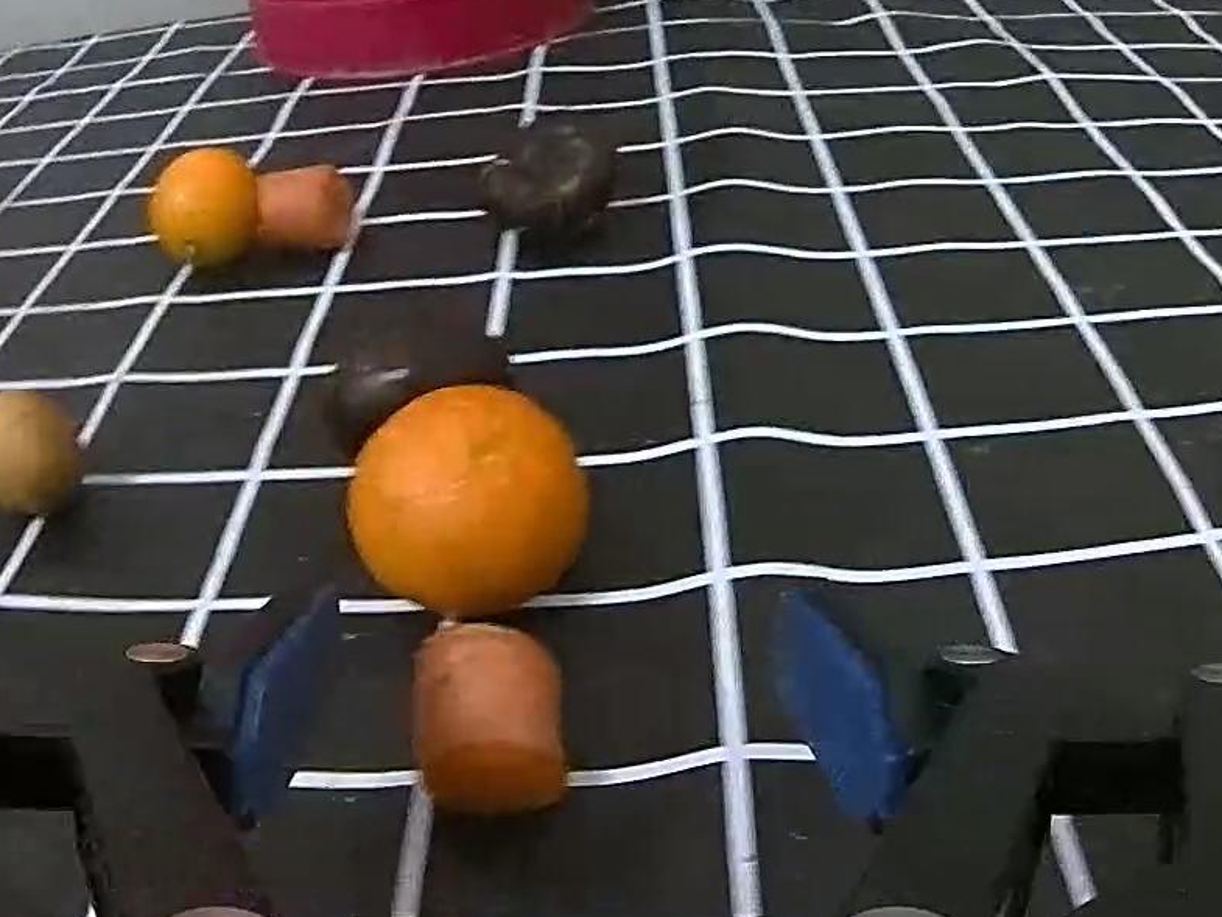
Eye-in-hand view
camera-to-larger orange distance:
182 mm
estimated depth of the carrot-like stub:
155 mm
required jaw opening for the carrot-like stub:
21 mm
